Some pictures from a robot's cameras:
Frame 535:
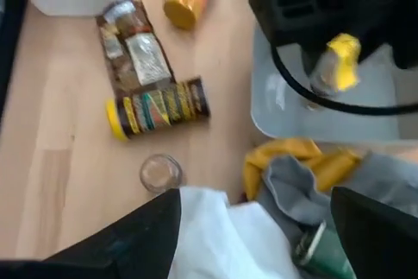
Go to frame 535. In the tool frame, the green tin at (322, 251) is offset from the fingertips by 0.05 meters to the right, 0.07 meters down and 0.05 meters forward.
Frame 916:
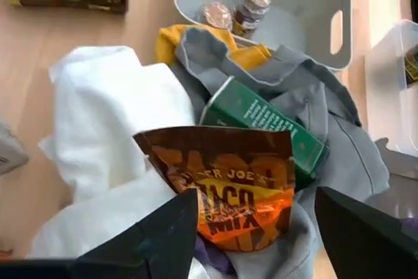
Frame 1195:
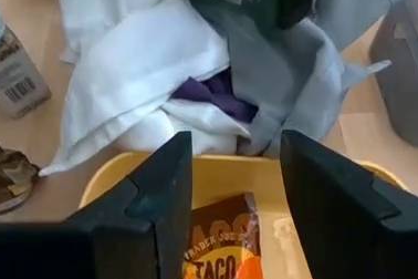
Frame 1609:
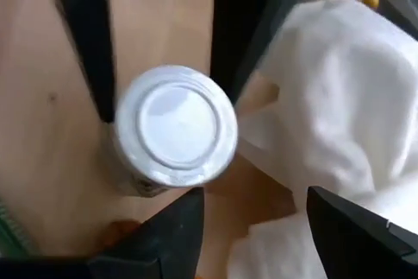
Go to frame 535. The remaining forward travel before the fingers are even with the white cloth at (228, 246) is 0.06 meters.
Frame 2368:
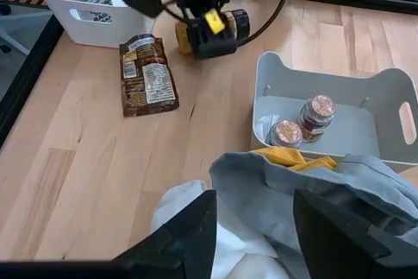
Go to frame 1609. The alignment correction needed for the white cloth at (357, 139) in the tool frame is 0.05 meters to the right and 0.02 meters up.
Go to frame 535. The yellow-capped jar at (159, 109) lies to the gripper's left.
